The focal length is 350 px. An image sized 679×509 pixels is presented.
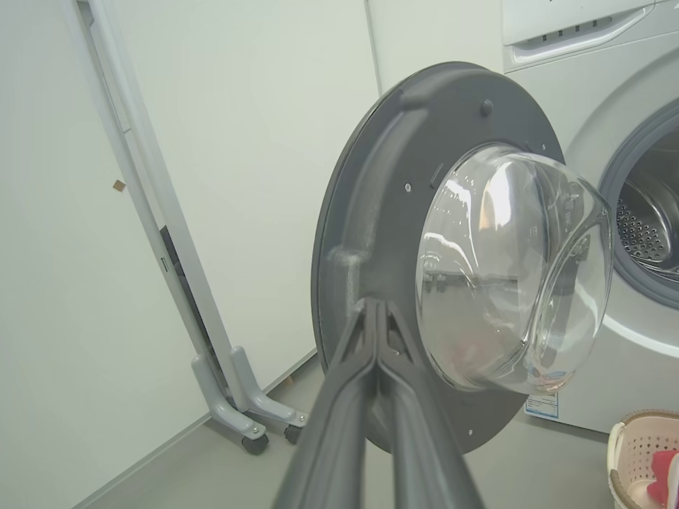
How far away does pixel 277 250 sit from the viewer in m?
0.937

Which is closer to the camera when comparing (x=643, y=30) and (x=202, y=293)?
(x=643, y=30)

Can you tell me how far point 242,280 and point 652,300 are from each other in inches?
32.78

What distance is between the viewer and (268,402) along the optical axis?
872mm

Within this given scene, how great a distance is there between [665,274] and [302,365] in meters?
0.884

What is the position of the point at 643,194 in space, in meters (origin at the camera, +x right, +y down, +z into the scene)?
(0.459, -0.090, 0.476)

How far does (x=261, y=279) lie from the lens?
924 mm

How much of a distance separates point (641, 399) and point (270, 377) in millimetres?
828

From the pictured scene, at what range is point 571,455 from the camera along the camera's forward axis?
23.66 inches

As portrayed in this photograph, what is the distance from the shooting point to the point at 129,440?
76.6cm

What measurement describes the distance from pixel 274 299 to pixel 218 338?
0.170 metres

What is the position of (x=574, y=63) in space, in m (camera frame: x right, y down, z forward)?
(0.325, -0.264, 0.439)

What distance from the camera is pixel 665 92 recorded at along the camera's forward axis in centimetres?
39.2

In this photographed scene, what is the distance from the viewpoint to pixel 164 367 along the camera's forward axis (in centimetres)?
80.3

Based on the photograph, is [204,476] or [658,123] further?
[204,476]

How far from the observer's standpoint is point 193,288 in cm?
83.1

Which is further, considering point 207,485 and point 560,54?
point 207,485

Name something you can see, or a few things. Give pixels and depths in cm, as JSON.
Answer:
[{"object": "white wheeled stand", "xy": [228, 396], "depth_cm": 92.2}]
